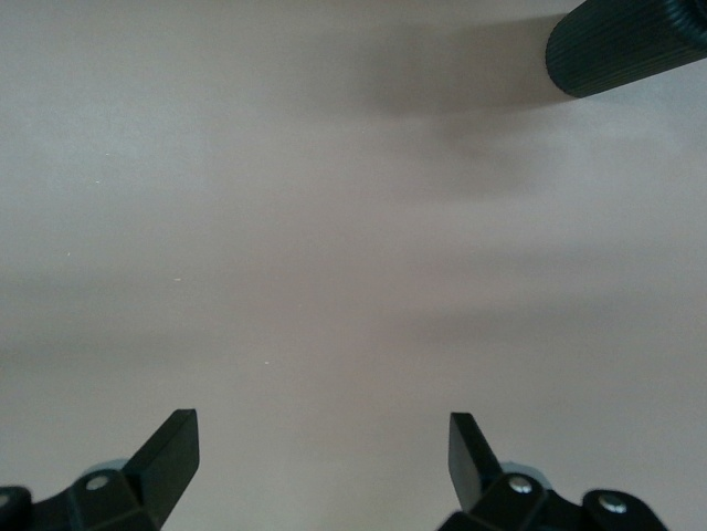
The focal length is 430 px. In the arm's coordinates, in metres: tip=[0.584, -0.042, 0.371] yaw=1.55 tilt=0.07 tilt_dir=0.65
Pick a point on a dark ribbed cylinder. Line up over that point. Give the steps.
Dark ribbed cylinder: at (630, 43)
Going straight down, the gripper lands at: (331, 264)
Gap right in the image ~ 0.267 m
Gap up in the image ~ 0.213 m
Image right, in the arm's axes = (cos(yaw), sin(yaw)) = (cos(1.55), sin(1.55)) = (0.021, 1.000)
Image up, in the arm's axes = (-sin(yaw), cos(yaw)) = (-1.000, 0.021)
Move = gap right * image right + gap up * image up = 0.267 * (0.021, 1.000) + 0.213 * (-1.000, 0.021) = (-0.207, 0.271) m
Goal = tip + move = (0.584, -0.042) + (-0.207, 0.271) = (0.377, 0.229) m
Distance to move = sqrt((-0.207)**2 + 0.271**2) = 0.341 m
Lined up already (within 0.02 m)? 0.341 >= 0.02, so no
